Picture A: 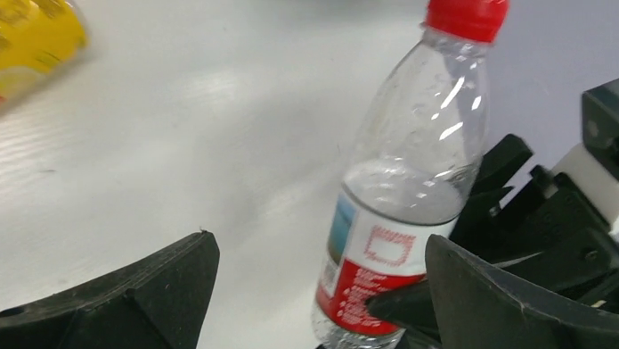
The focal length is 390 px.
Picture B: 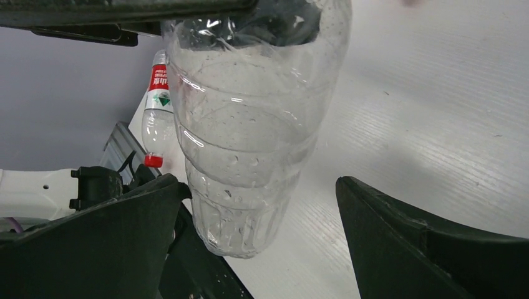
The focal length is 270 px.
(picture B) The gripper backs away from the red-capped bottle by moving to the right.
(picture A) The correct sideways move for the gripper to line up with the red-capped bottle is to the right.
